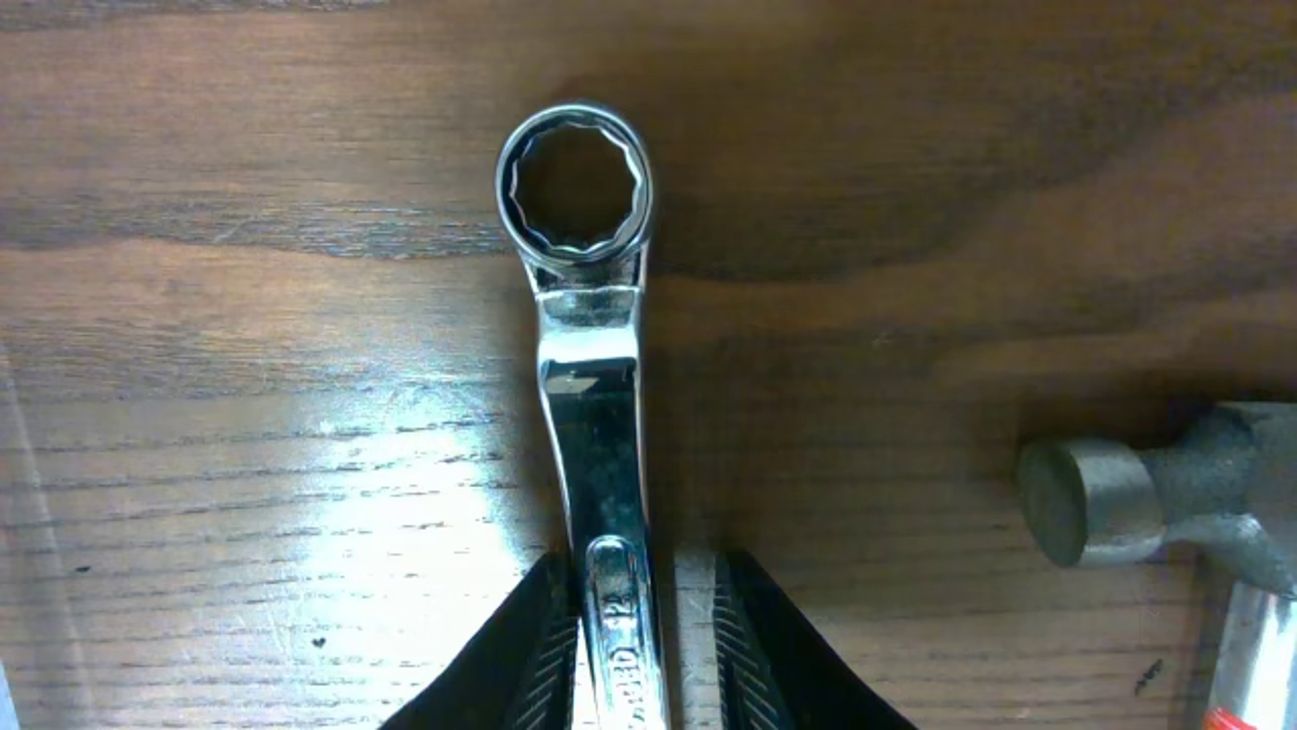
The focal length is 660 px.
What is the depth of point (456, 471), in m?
0.093
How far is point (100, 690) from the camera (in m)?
0.106
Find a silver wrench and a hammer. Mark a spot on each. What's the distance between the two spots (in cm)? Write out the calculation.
Silver wrench: at (582, 272), depth ≈ 7.8 cm
Hammer: at (1119, 499), depth ≈ 7.6 cm
Gap in the image plane ≈ 6.8 cm
Depth gap = 7.8 − 7.6 = 0.2 cm
Distance = √(gap in the image plane² + depth gap²) = √(6.8² + 0.2²) = 6.8 cm
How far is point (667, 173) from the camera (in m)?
0.082
